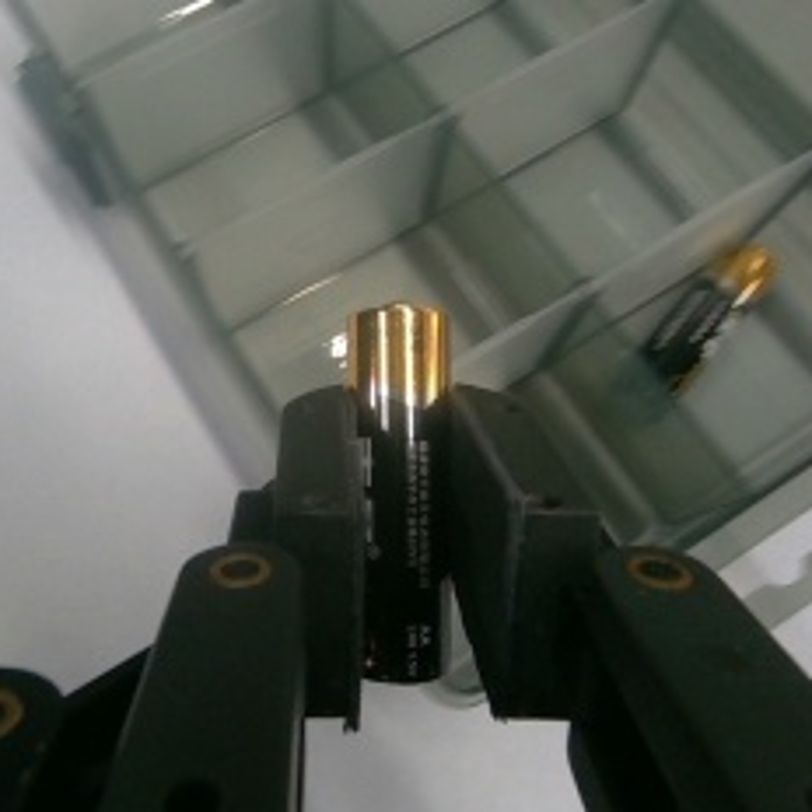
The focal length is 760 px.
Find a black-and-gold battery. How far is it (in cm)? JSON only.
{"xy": [397, 334], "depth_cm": 9.8}
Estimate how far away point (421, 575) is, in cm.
9.4
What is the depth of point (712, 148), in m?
0.199
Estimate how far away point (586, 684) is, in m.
0.071
